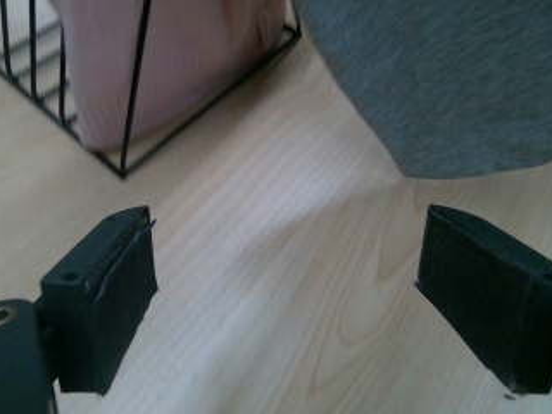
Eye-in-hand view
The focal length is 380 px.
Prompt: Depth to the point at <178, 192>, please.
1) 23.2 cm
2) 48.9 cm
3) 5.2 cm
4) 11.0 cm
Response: 1

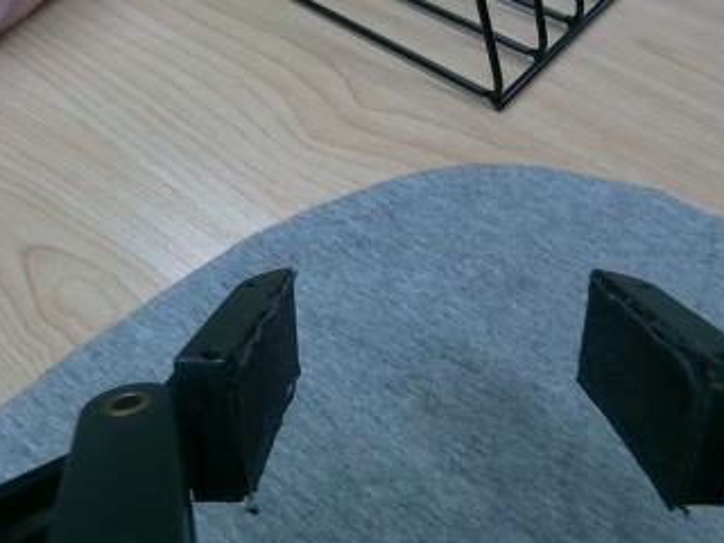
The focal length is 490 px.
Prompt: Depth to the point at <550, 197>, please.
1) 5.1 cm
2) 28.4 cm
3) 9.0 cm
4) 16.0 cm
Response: 4

